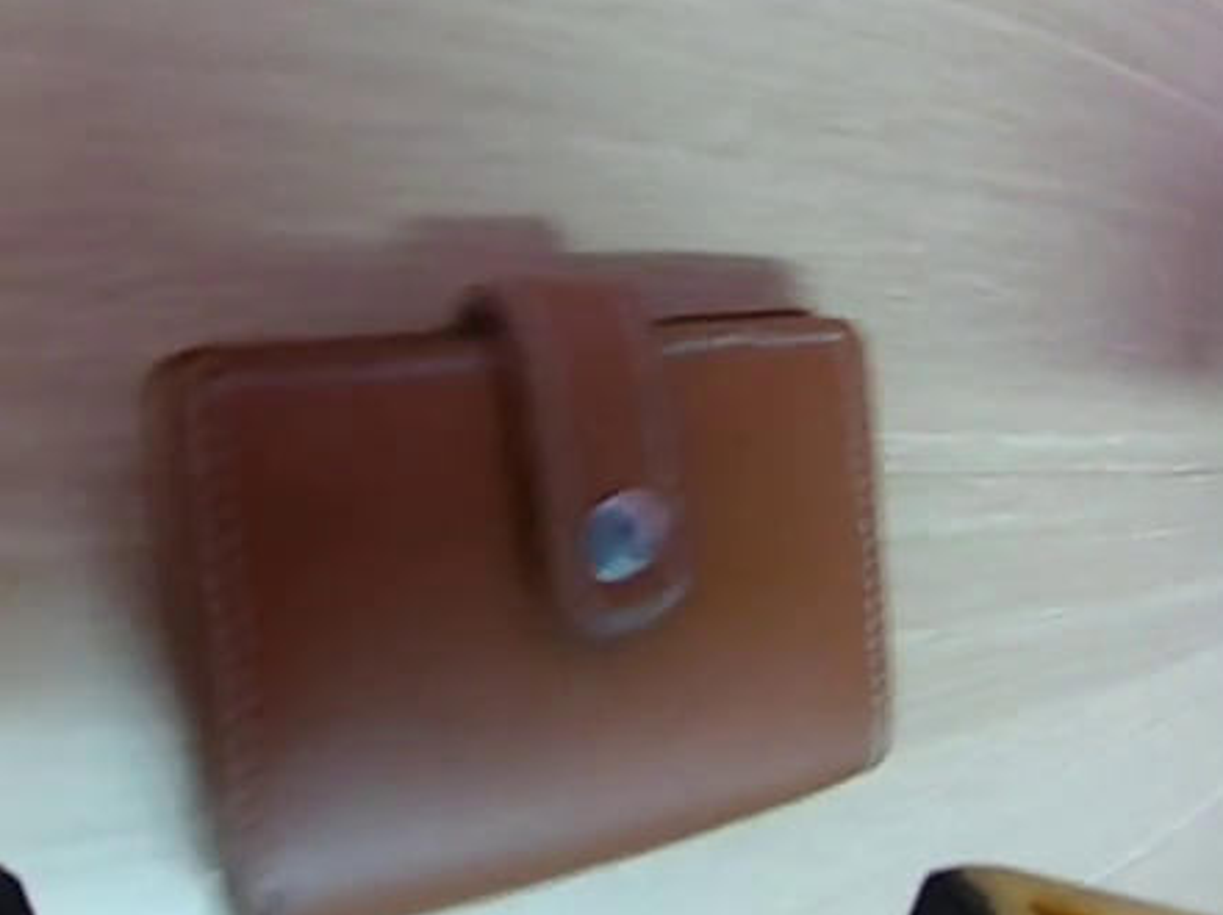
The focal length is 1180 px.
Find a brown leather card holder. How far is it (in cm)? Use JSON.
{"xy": [522, 583], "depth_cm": 13.9}
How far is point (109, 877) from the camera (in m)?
0.136
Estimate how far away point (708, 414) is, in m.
0.153
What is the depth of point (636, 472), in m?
0.144
